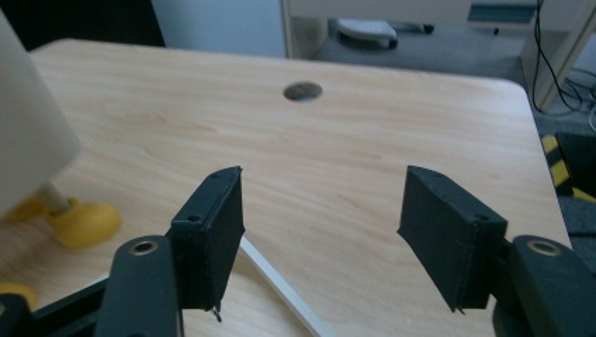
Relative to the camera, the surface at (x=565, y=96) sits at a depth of 134.9 cm.
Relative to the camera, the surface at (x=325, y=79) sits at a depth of 40.4 cm.
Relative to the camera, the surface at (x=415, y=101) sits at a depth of 34.7 cm.
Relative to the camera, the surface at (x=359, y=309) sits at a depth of 18.5 cm.
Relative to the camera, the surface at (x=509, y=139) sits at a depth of 28.8 cm.
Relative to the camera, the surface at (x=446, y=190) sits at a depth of 8.3 cm.
